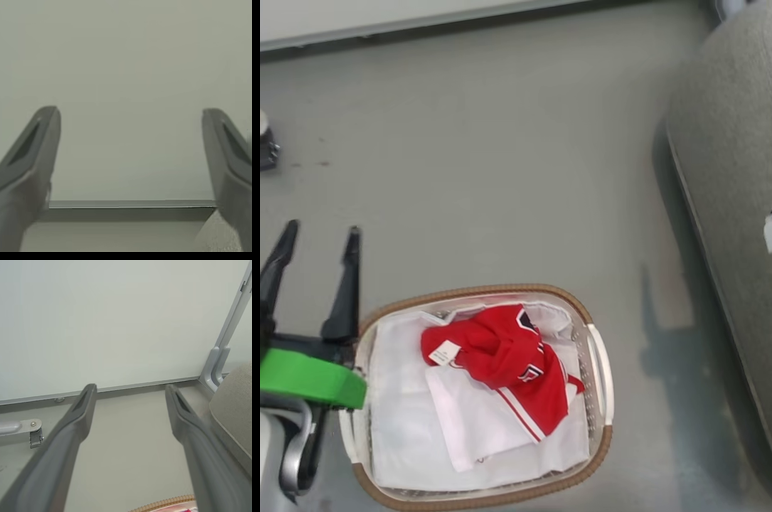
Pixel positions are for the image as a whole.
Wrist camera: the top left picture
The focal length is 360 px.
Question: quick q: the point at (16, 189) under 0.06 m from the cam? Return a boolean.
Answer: false

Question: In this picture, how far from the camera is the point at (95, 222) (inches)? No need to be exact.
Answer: It's about 30 in away.

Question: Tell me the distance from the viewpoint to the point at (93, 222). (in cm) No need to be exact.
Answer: Depth: 76 cm.

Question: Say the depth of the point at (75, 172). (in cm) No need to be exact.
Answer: 66 cm or so.

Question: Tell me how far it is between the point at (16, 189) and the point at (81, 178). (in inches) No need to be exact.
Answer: Around 23 in.

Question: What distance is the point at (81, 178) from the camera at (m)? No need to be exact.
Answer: Close to 0.67 m.

